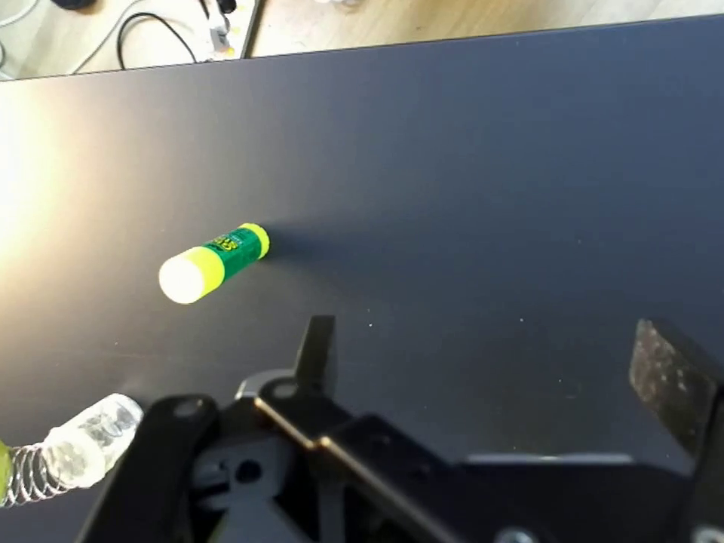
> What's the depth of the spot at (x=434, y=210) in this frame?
42.2 centimeters
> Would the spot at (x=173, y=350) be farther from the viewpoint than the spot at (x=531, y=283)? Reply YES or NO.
YES
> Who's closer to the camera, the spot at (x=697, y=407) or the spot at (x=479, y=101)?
the spot at (x=697, y=407)
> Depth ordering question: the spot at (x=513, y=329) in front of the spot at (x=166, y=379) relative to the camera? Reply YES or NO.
YES
